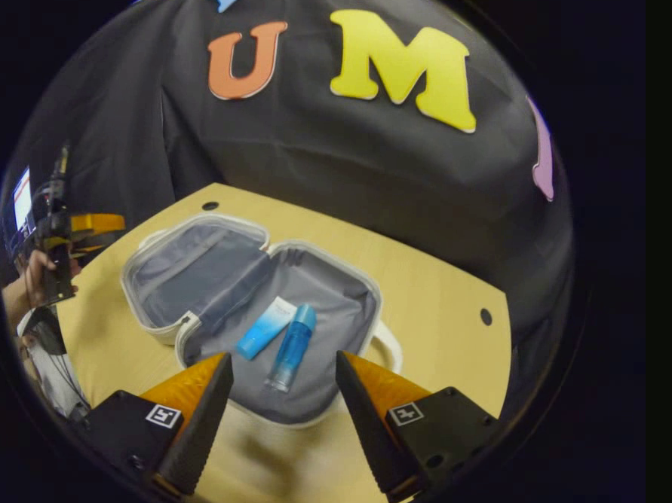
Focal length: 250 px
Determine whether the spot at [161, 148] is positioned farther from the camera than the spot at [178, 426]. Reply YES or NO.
YES
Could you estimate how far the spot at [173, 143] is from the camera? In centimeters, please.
about 53 centimeters
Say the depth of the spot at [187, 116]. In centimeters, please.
about 48 centimeters
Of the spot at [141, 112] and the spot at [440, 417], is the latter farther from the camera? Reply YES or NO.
NO
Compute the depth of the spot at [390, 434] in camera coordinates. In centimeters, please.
about 7 centimeters
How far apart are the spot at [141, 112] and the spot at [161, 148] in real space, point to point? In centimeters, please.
about 16 centimeters
